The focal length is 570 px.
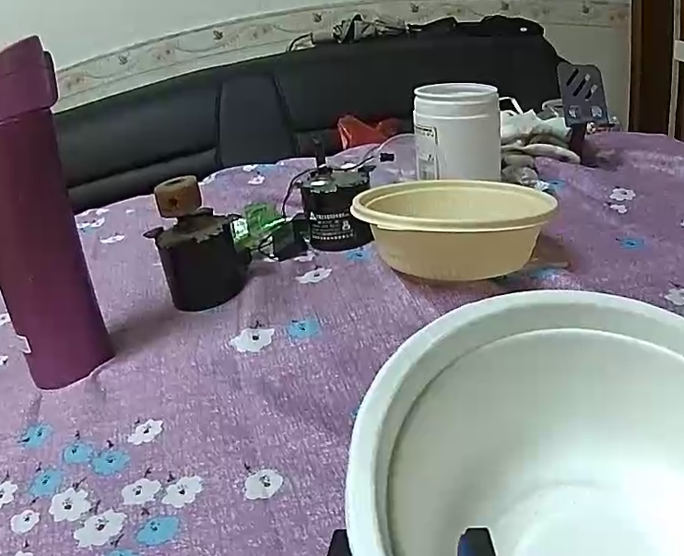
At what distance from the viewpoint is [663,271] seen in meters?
0.380

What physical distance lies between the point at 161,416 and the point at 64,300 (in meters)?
0.107

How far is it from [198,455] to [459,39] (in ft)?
5.074

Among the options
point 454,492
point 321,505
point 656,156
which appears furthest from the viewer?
point 656,156

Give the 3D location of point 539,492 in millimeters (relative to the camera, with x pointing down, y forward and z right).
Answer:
(67, 162, 62)

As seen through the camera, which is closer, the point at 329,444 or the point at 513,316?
the point at 513,316

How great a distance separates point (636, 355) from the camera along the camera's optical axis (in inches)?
6.57

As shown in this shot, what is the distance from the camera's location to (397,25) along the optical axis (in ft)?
5.326

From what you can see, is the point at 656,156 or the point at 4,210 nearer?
the point at 4,210

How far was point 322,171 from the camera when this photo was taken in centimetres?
48.4

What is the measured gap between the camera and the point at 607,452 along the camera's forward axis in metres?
0.165

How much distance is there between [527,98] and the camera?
5.000 ft

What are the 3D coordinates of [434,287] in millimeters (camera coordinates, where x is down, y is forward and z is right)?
(6, 384, 63)

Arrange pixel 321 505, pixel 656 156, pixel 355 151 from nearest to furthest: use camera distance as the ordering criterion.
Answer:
pixel 321 505 → pixel 656 156 → pixel 355 151

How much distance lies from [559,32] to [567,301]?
73.92 inches

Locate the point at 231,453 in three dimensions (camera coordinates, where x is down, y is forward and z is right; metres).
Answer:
(0.085, 0.270, -0.057)

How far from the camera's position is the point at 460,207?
45.9 centimetres

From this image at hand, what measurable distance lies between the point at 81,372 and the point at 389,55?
1.381m

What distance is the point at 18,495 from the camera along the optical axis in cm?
26.1

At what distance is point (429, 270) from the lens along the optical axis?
0.375m

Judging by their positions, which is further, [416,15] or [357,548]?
[416,15]

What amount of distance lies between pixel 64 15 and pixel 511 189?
1.661 meters

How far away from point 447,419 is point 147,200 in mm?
631
